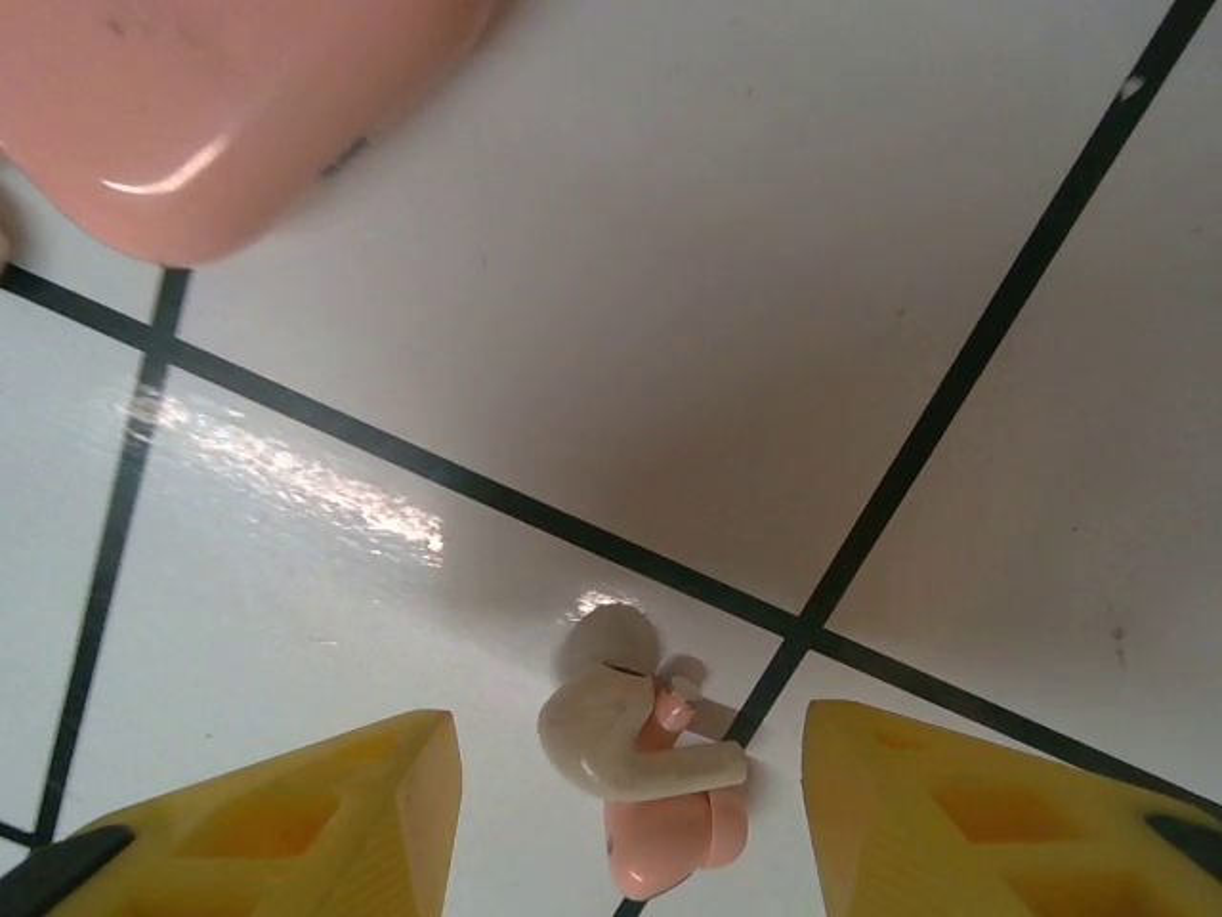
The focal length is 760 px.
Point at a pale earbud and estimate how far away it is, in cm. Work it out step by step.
Location: (592, 721)
Edges: (558, 689), (691, 792)
Size in pixels = √((691 − 558)² + (792 − 689)²) = 168 px
Actual size ≈ 2.5 cm
Depth = focal length × actual size / size in pixels = 760 × 2.5 / 168 = 11.3 cm
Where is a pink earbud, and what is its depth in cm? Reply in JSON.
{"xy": [669, 839], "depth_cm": 10.9}
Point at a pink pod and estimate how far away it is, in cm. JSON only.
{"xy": [172, 123], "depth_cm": 7.5}
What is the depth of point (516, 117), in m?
0.091
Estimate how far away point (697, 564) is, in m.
0.108
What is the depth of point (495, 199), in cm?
9.4
